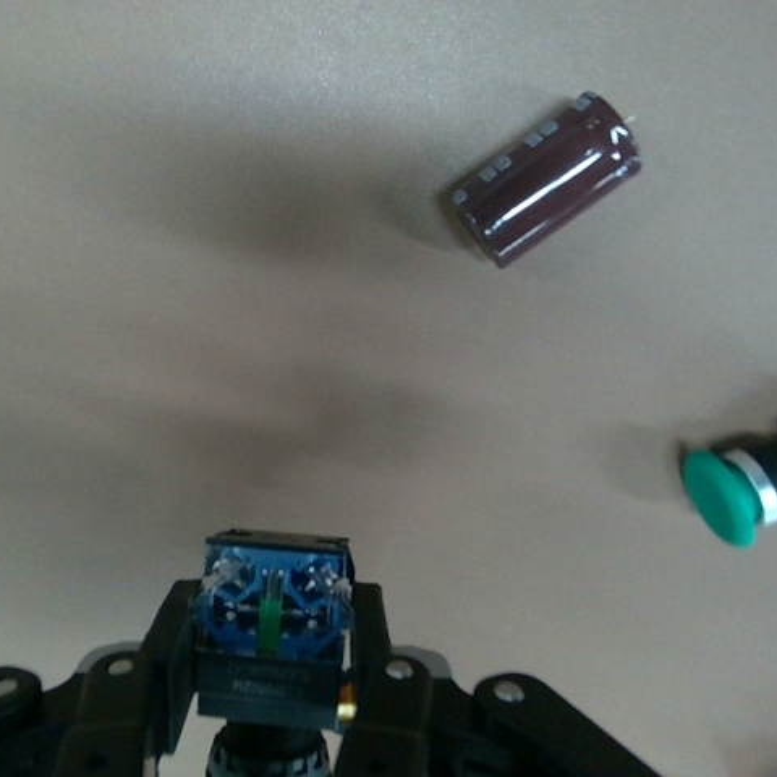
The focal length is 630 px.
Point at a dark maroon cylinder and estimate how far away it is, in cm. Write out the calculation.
Position in the image: (547, 180)
Endpoints: (516, 141), (571, 217)
Size in the image = √((571 − 516)² + (217 − 141)²) = 94 px
Physical size ≈ 2.9 cm
Distance from the camera = focal length × physical size / size in the image = 630 × 2.9 / 94 = 19.4 cm
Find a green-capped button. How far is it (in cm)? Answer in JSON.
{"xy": [730, 494], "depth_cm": 23.0}
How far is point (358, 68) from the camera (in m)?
0.201
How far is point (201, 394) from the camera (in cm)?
25.0
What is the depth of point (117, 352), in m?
0.245
